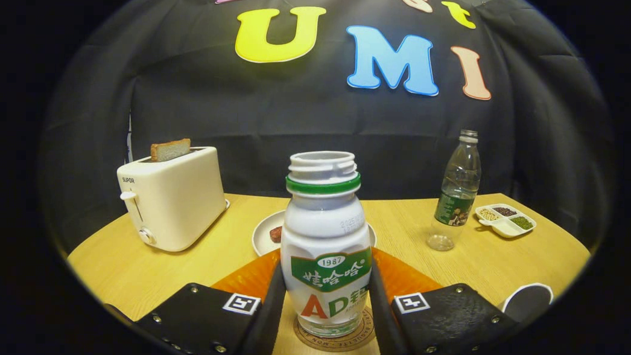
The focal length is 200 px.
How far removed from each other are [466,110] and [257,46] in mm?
788

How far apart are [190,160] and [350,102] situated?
0.459m

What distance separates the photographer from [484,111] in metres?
0.543

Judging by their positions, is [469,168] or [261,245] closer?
[469,168]

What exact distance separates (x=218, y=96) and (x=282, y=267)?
61.0 cm

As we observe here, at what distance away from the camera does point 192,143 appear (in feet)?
1.812

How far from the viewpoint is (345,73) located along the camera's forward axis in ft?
1.703

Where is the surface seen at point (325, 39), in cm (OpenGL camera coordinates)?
(2.1, 50.8, -48.8)

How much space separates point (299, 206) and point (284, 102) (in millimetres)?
516

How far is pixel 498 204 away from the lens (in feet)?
1.203

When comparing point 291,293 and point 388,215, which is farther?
point 388,215

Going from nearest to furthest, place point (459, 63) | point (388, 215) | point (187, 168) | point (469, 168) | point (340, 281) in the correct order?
point (340, 281) → point (469, 168) → point (187, 168) → point (388, 215) → point (459, 63)

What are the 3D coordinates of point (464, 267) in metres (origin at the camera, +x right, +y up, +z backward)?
(0.219, -0.160, -0.204)

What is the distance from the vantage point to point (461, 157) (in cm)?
22.5

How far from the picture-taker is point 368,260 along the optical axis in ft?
0.351

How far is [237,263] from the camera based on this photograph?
25.1cm

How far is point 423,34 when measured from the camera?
18.67 inches

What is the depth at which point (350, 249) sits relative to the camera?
0.097 metres

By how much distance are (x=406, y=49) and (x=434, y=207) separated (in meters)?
0.609

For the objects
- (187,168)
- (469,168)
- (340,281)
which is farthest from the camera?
(187,168)

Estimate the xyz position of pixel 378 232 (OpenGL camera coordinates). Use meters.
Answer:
(0.120, -0.122, -0.355)

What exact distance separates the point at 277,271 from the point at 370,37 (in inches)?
29.23
